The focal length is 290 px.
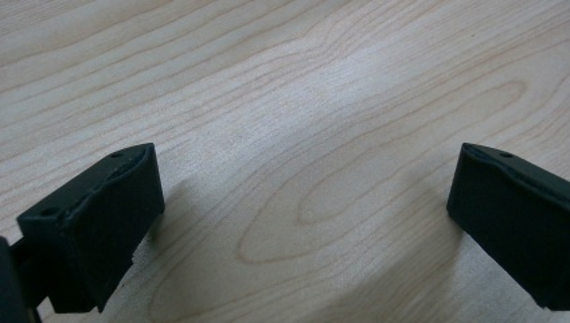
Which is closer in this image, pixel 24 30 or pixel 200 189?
pixel 200 189

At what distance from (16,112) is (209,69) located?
0.272 ft

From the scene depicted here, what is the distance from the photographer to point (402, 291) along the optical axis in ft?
0.338

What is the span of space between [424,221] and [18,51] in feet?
0.634

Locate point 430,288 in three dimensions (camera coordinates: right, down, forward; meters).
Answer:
(0.052, 0.045, 0.104)

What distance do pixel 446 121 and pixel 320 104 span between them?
55mm

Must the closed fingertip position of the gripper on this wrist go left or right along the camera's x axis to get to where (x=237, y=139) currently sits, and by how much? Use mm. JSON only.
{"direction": "left", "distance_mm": 30}

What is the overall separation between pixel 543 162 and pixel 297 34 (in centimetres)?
12.1

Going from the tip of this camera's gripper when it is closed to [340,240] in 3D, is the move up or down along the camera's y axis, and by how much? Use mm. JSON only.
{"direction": "down", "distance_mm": 27}

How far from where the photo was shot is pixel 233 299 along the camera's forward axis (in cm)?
10.1

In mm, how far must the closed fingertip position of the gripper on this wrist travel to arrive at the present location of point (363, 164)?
23

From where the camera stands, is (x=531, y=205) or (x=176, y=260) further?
(x=176, y=260)

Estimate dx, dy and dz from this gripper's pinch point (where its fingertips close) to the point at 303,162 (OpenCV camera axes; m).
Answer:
(-0.003, -0.002, 0.007)

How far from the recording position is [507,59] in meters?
0.138

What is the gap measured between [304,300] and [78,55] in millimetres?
145

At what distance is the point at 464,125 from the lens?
126 millimetres

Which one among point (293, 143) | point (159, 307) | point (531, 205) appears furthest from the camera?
point (293, 143)

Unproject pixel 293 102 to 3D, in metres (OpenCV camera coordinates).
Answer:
(0.004, -0.026, 0.128)

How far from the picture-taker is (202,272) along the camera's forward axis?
103 mm

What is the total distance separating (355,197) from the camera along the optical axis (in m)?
0.114

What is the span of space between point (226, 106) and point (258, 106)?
0.014 m

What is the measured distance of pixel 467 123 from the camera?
0.126 metres

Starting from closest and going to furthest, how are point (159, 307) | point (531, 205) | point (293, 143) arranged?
1. point (531, 205)
2. point (159, 307)
3. point (293, 143)

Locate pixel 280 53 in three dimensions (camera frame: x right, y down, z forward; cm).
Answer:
(-0.2, -5.1, 13.6)

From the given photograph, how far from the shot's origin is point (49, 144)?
119mm

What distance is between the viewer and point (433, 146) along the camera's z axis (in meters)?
0.122

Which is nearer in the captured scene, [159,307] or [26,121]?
[159,307]
